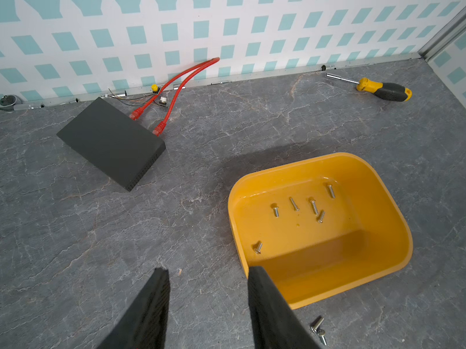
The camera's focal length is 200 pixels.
How far back from the lens is the flat black case at pixel (110, 143)? Use centimetres.
33.5
Where does the flat black case at pixel (110, 143) sit laterally compared with the fingertips? Use centimetres. Count right as positive.
-16.2
